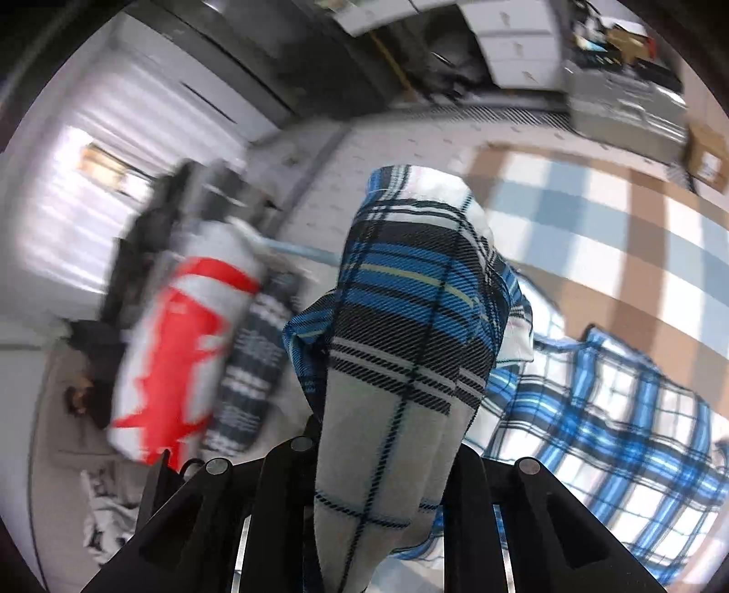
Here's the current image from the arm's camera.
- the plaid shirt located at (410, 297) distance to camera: 65 millimeters.
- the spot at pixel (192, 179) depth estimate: 1225 millimeters.
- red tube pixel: Not in this picture.
